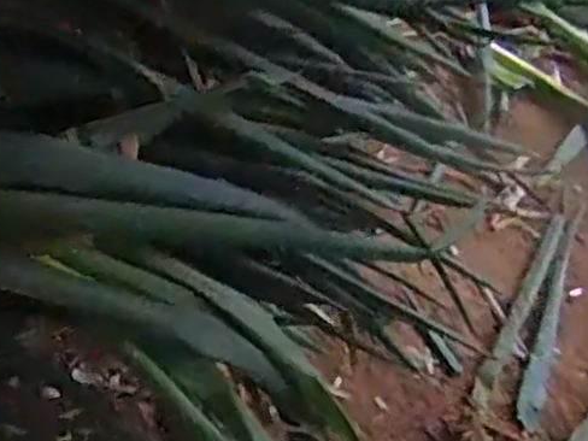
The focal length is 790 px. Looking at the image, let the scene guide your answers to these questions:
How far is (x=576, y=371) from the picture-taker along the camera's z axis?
1.091 meters

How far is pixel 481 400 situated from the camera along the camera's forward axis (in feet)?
3.402

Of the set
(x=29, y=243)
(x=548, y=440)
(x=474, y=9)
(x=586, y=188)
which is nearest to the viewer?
(x=29, y=243)

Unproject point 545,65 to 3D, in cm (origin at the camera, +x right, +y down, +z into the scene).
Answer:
(48.3, -29.7, 153.8)

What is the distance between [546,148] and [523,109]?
8.7 centimetres

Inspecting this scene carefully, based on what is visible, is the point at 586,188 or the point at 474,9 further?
the point at 474,9

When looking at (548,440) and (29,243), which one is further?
(548,440)

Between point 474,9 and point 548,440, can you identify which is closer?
point 548,440

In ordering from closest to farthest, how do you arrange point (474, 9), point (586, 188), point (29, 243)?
point (29, 243) → point (586, 188) → point (474, 9)

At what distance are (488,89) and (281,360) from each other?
1.045 meters

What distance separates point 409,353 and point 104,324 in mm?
600

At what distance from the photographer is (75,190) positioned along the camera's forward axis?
0.570 metres

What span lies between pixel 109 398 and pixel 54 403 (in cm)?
3.9

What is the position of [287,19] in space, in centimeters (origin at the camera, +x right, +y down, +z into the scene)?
(-0.6, -18.2, 72.3)

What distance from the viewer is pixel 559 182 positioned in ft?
4.435

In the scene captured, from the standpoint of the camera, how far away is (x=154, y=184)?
0.596 metres

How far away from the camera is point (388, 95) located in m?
0.790

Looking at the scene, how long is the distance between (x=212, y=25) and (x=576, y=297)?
0.750 metres

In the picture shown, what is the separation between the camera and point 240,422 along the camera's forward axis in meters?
0.586

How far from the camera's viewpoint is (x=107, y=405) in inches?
22.18

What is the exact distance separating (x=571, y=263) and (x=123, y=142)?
34.31 inches

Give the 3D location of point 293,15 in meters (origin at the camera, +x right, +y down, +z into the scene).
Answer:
(-0.001, -0.187, 0.725)

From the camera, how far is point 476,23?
65.80 inches
